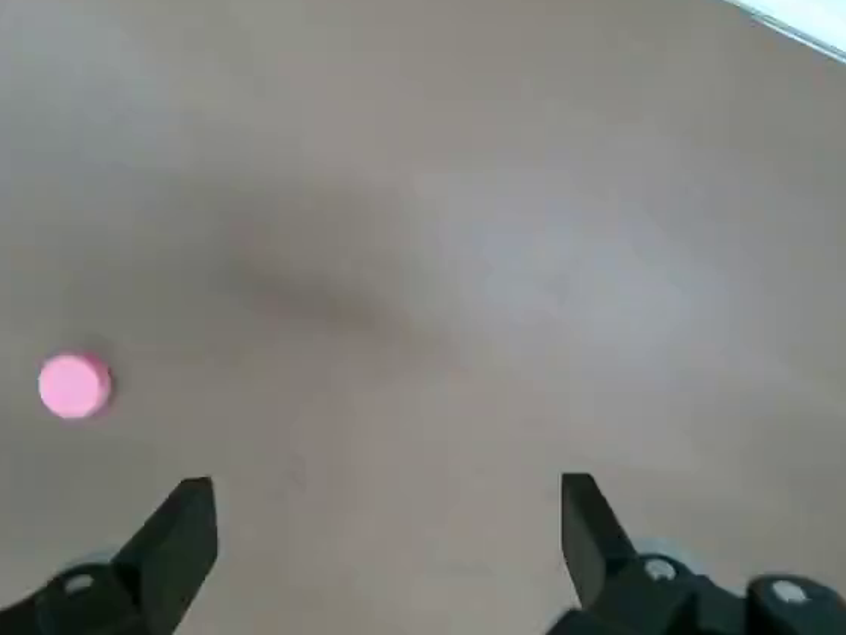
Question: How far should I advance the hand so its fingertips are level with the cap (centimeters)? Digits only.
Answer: 21.3

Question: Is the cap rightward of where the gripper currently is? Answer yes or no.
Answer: no

